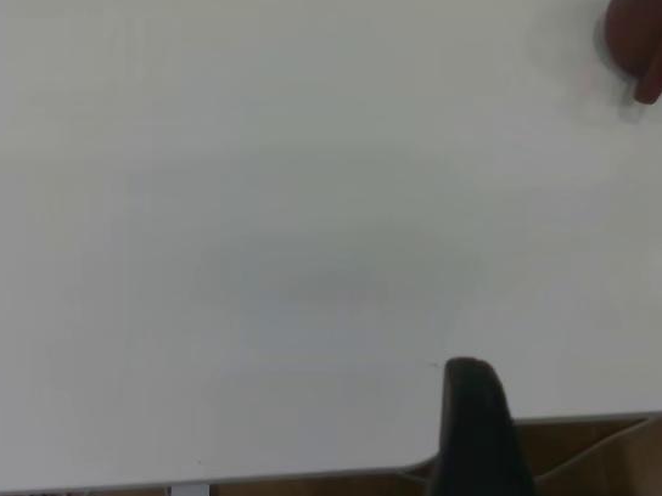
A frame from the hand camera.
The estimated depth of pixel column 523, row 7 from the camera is 60.0 cm.
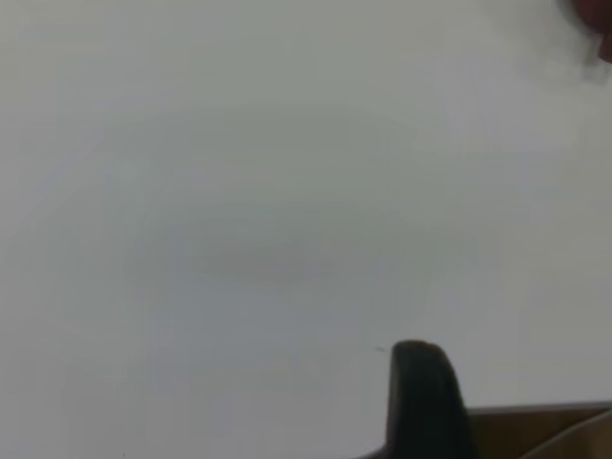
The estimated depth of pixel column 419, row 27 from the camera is 57.7 cm.
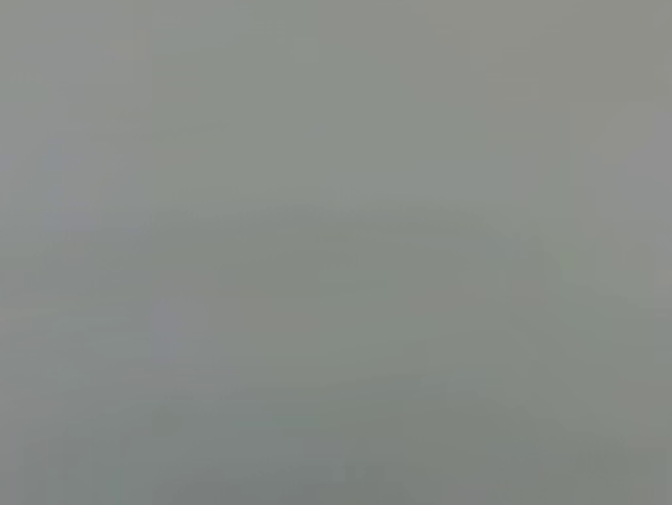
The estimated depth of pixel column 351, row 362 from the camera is 52.2 cm.
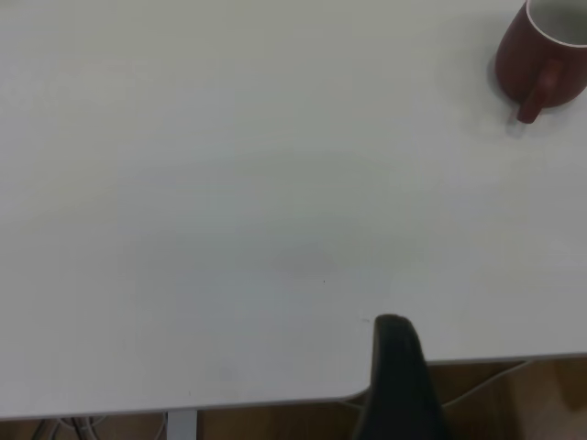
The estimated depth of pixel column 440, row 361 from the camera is 46.5 cm.
